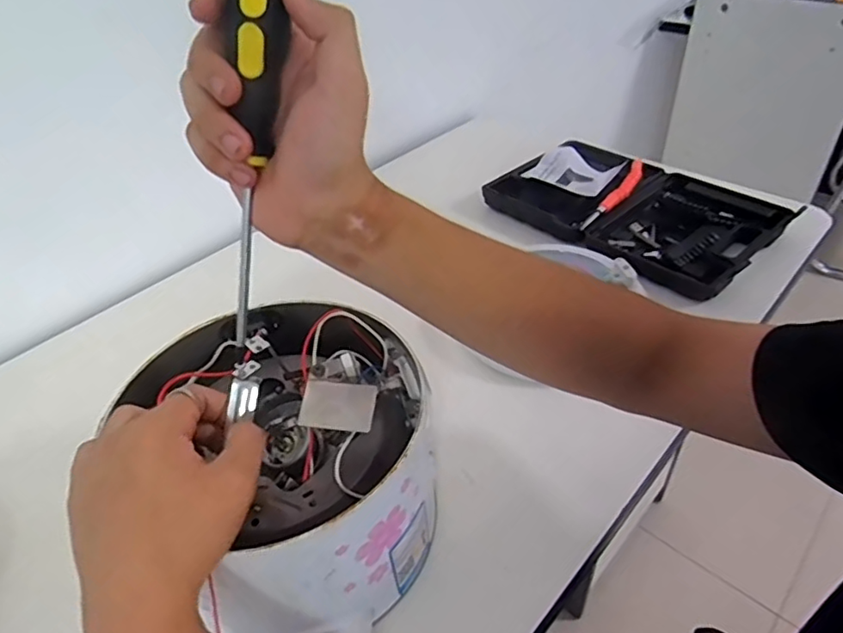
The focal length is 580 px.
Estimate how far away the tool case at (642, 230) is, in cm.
78.0
